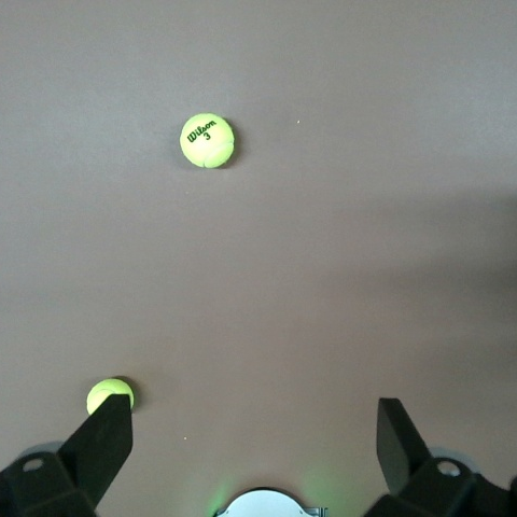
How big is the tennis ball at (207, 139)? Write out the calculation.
Real size ~ 6.6 cm
Edges: (207, 113), (207, 167)
Size in pixels = 167 - 113 = 54 px
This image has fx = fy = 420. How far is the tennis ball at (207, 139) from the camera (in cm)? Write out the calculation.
Distance from the camera = focal length * real size / size in pixels = 420 * 6.6 / 54 = 51.3 cm
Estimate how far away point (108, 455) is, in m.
0.13
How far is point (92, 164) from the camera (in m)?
0.59
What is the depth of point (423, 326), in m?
0.63
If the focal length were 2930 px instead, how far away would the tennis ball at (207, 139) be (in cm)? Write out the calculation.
Distance from the camera = focal length * real size / size in pixels = 2930 * 6.6 / 54 = 358.1 cm
